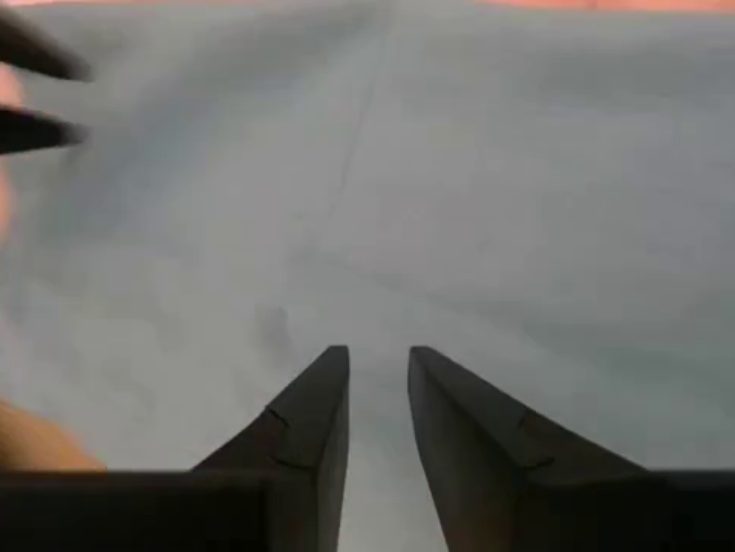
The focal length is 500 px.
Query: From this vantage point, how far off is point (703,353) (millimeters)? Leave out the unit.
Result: 141
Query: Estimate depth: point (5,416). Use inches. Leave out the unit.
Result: 10.7
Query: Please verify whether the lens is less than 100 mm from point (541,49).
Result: Nope
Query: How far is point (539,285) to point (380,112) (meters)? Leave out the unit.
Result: 0.083
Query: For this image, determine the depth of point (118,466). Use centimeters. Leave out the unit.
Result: 23.2
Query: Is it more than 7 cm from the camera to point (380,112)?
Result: Yep
